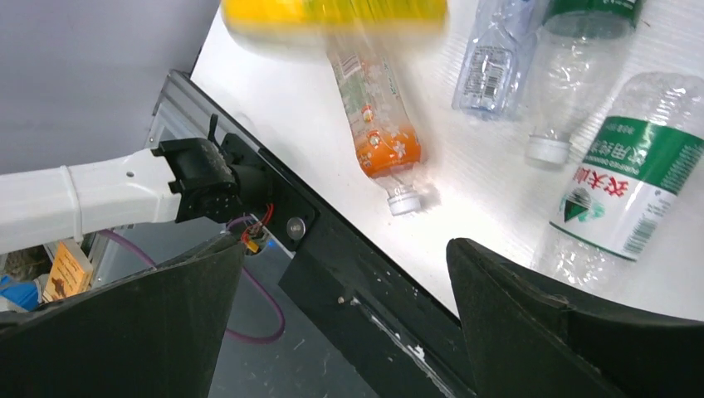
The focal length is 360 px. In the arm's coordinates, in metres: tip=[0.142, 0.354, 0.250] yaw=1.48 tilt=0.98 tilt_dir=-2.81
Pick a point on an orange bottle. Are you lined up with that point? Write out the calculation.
Orange bottle: at (387, 145)
Spot straight below the gripper: (473, 214)
Gap right in the image: about -0.066 m
Gap up in the image: about 0.065 m
Image right, in the arm's axes = (cos(yaw), sin(yaw)) = (cos(1.48), sin(1.48)) = (0.091, 0.996)
Image up, in the arm's axes = (-sin(yaw), cos(yaw)) = (-0.996, 0.091)
Move = gap right * image right + gap up * image up = -0.066 * (0.091, 0.996) + 0.065 * (-0.996, 0.091) = (-0.071, -0.060) m
New position = tip + move = (0.142, 0.354) + (-0.071, -0.060) = (0.071, 0.294) m
Distance to move = sqrt((-0.071)^2 + (-0.060)^2) = 0.093 m
Lined up (within 0.02 m)? 0.093 >= 0.02, so no
